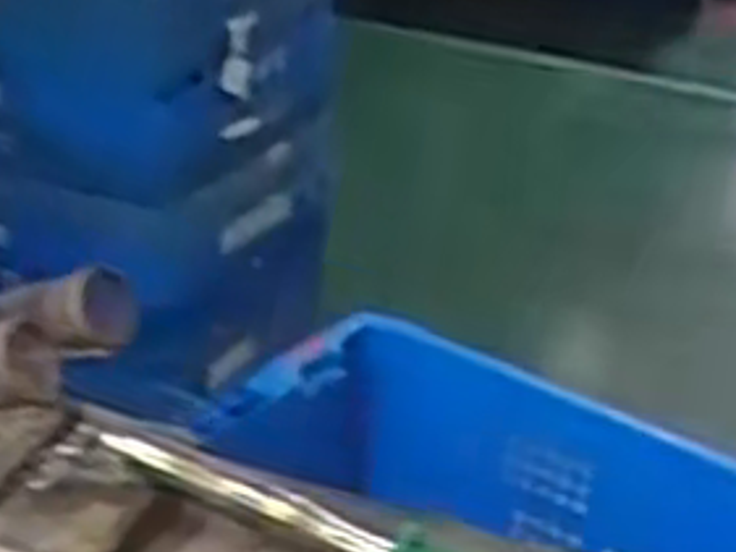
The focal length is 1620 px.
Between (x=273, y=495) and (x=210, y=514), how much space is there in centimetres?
2.9

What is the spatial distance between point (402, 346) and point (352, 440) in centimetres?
8.1

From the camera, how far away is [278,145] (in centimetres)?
191.0

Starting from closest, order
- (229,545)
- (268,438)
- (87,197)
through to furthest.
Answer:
1. (229,545)
2. (268,438)
3. (87,197)

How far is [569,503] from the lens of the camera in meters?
1.201

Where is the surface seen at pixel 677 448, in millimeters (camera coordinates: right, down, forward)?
(216, 122, 1160)

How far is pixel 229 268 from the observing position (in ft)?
6.522

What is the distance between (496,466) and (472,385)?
6.2 centimetres

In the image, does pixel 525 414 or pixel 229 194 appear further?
pixel 229 194

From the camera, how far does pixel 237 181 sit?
1896mm

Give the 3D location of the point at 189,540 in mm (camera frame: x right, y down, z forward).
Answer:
(-73, 109, 658)

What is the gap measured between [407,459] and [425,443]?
1.8cm

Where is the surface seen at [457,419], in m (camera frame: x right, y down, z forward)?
(0.066, 0.107, 1.213)

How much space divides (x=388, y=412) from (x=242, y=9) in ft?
2.522

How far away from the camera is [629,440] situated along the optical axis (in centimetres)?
117.8

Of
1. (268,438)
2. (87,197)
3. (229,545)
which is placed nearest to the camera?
(229,545)

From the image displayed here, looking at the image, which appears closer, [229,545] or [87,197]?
[229,545]

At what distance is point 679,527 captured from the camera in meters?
1.172

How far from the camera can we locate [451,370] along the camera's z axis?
1.205 m

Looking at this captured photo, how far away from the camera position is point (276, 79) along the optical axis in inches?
72.98

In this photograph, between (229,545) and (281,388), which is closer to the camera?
(229,545)

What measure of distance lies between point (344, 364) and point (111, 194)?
0.701m
